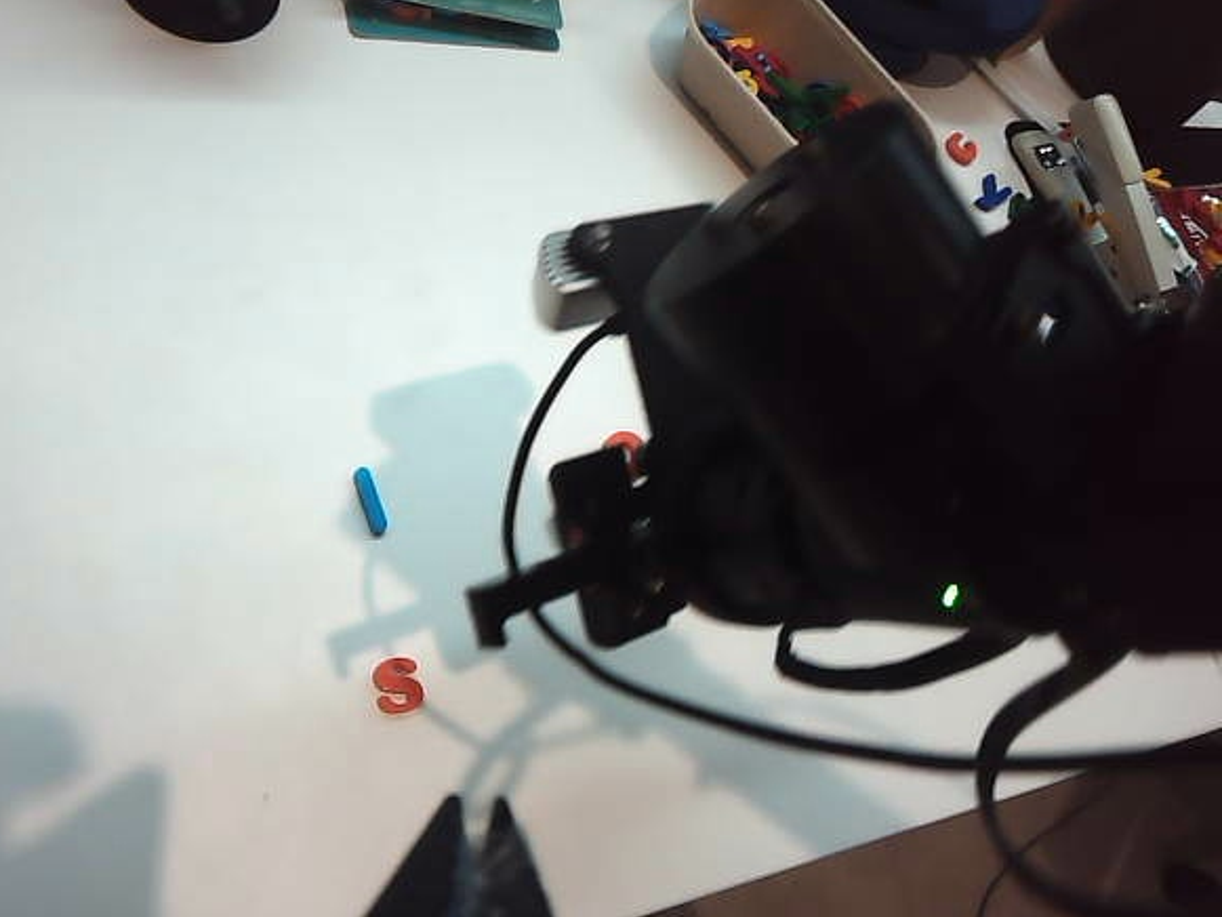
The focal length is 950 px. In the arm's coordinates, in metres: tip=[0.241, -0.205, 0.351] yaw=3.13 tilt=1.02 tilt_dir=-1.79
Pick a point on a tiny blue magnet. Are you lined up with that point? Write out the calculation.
Tiny blue magnet: pixel (364, 480)
Where the gripper would land if lowered straight down: (261, 913)
Error right in the picture ≈ 0.015 m
Error up in the picture ≈ 0.178 m
Picture right, in the arm's axes = (cos(yaw), sin(yaw)) = (cos(3.13), sin(3.13)) = (-1.000, 0.012)
Picture up, in the arm's axes = (-sin(yaw), cos(yaw)) = (-0.012, -1.000)
Move = error right × picture right + error up × picture up = 0.015 × (-1.000, 0.012) + 0.178 × (-0.012, -1.000) = (-0.017, -0.178) m
Goal = tip + move = (0.241, -0.205) + (-0.017, -0.178) = (0.224, -0.383) m
Length of the move = √((-0.017)² + (-0.178)²) = 0.179 m
Lined up (within 0.02 m)? 0.179 ≥ 0.02, so no
